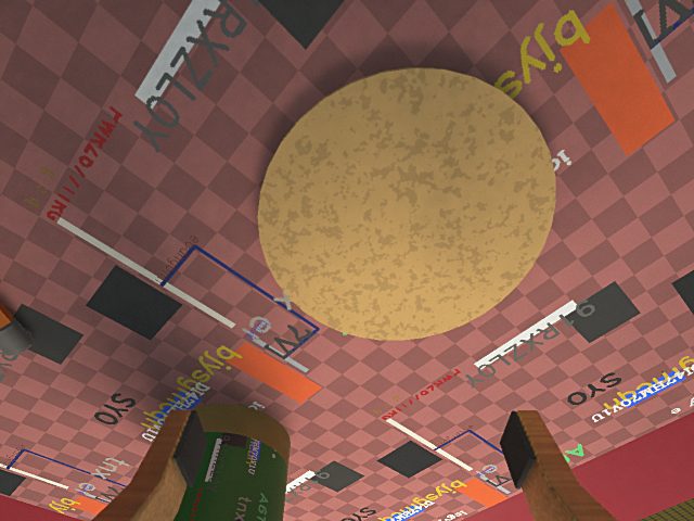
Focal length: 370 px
i need the depth for the coaster seen at (407, 203)
Use millimeters.
124 millimetres.

Which object lies further away from the lens, the spot at pixel (608, 75) or the spot at pixel (521, 262)?
The spot at pixel (521, 262).

Let me know the depth of the spot at pixel (254, 153). Use millimeters.
118 millimetres.

Tell me the distance from the viewpoint to the spot at pixel (88, 7). Use millimeters.
97 millimetres.

